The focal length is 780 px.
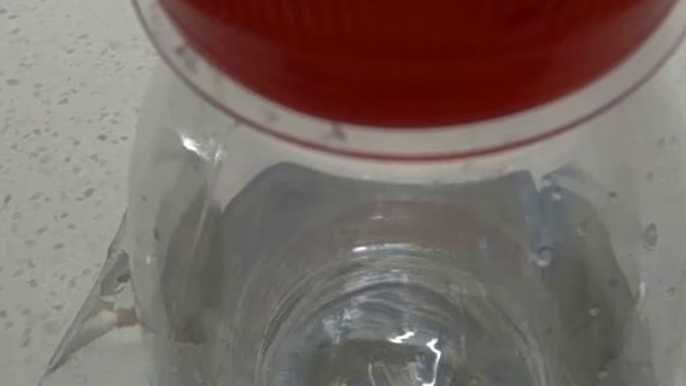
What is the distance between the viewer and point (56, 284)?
24.5 cm

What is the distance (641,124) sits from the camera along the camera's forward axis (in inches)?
10.56

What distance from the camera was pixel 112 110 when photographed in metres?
0.281

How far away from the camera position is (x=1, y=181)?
264 mm

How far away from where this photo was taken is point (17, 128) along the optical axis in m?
0.276

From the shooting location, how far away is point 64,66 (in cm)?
29.1
